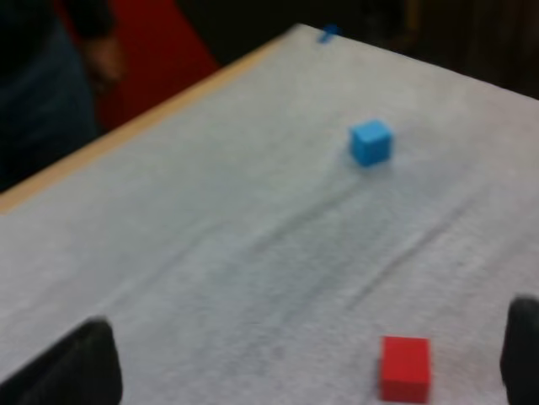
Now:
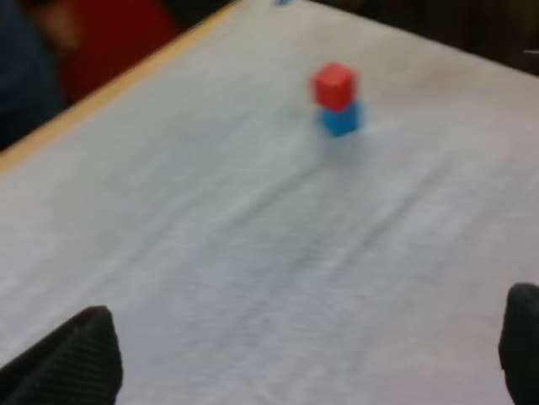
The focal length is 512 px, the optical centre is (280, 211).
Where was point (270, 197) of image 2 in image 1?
[294, 223]
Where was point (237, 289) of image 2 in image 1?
[252, 311]
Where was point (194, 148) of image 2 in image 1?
[224, 173]
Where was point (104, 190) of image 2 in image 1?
[134, 209]
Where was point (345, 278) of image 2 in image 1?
[364, 307]
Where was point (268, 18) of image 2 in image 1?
[307, 55]
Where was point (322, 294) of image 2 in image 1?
[339, 321]
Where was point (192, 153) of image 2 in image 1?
[222, 177]
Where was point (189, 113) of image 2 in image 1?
[223, 140]
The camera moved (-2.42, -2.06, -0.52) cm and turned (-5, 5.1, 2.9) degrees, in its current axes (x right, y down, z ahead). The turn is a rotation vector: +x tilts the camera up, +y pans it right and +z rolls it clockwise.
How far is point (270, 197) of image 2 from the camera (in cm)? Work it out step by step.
Match in image 1: (294, 223)
Lens distortion: small
Corrected for the turn = (294, 223) rotated by (5, -5.1, -2.9) degrees = (248, 179)
Disparity in x = 248 - 270 = -22 px
Pixels from centre = 248 - 280 = -32 px
Depth = (focal length * move right - pixels from centre * move ahead) / disparity = (512 * (-2.42) - (-32) * (-0.52)) / (-22) = (-1239.04 - 16.64) / (-22) = -1255.68 / (-22) = 57.1 cm
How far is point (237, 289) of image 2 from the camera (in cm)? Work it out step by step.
Match in image 1: (252, 311)
Lens distortion: small
Corrected for the turn = (252, 311) rotated by (5, -5.1, -2.9) degrees = (211, 268)
Disparity in x = 211 - 237 = -26 px
Pixels from centre = 211 - 280 = -69 px
Depth = (focal length * move right - pixels from centre * move ahead) / disparity = (512 * (-2.42) - (-69) * (-0.52)) / (-26) = (-1239.04 - 35.88) / (-26) = -1274.92 / (-26) = 49.0 cm
